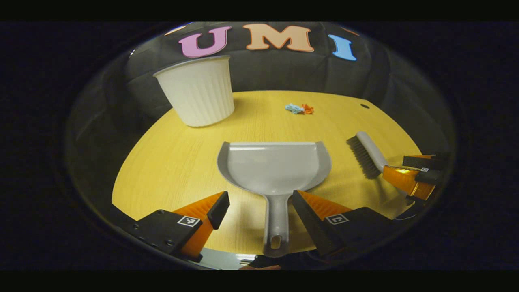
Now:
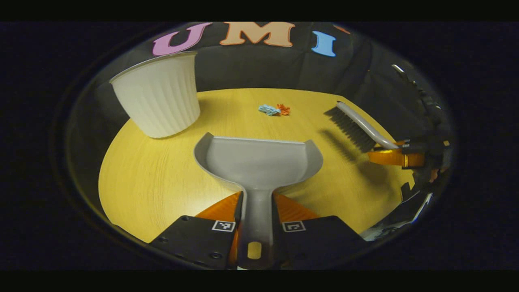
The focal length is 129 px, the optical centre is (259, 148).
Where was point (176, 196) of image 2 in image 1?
[204, 171]
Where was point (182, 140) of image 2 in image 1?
[217, 130]
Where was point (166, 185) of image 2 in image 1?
[197, 162]
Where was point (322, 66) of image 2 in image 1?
[346, 70]
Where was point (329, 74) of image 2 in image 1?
[353, 78]
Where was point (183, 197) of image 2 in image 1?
[210, 172]
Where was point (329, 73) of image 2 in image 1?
[353, 77]
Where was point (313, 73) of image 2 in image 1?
[338, 77]
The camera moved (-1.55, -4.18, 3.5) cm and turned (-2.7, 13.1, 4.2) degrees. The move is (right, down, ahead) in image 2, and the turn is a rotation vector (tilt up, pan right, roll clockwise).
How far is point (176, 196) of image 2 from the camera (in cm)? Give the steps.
In image 1: (204, 171)
Lens distortion: too large to triangulate
Estimated depth: about 17.5 cm
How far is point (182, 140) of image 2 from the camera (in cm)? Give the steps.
In image 1: (217, 130)
Lens distortion: too large to triangulate
Estimated depth: about 26.3 cm
